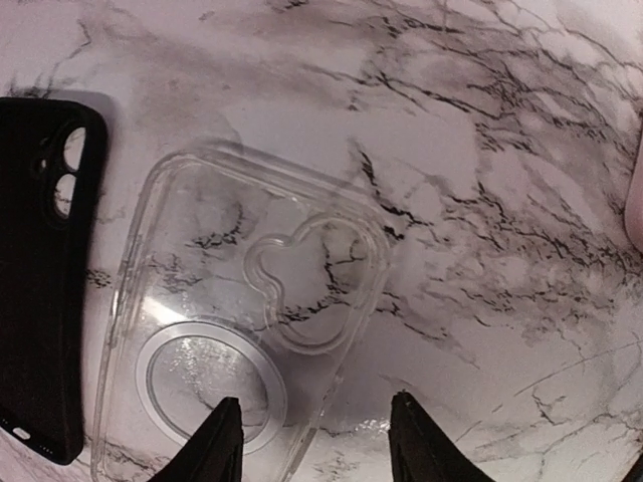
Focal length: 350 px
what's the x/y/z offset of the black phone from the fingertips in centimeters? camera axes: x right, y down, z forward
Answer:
(-10.0, -7.5, 0.9)
